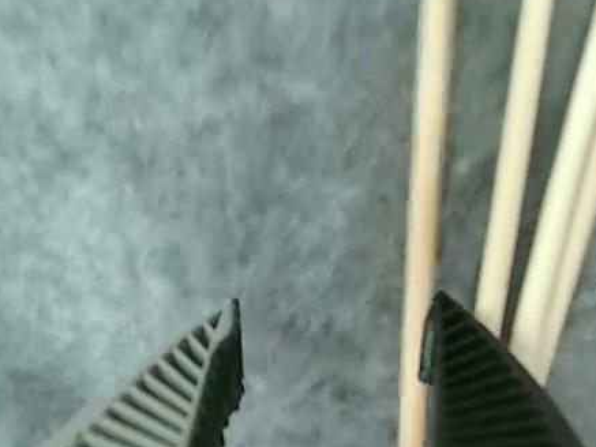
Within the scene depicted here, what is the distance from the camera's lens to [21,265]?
0.138 m

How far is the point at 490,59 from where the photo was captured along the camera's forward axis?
0.131 m

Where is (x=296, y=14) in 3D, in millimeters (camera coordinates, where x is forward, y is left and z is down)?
(125, 0, -42)

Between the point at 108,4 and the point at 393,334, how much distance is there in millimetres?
93

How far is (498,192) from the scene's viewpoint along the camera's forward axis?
0.427 feet

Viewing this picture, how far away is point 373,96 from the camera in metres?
0.129

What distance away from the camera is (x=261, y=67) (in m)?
0.127

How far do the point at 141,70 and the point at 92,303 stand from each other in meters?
0.054

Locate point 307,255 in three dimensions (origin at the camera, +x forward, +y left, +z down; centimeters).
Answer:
(13.9, -0.2, 0.7)

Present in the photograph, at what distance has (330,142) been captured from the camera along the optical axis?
0.432 feet

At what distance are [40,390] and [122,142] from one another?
6.4 cm

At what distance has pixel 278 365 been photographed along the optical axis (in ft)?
0.480

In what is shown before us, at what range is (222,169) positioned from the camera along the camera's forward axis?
0.133 metres

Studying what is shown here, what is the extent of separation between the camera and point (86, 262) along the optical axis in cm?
13.8

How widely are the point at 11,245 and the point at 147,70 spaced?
0.050 meters

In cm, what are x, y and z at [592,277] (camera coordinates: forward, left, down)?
(14.0, -6.7, 1.2)

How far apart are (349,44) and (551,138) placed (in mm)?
50

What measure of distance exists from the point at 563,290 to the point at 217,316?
2.84 inches
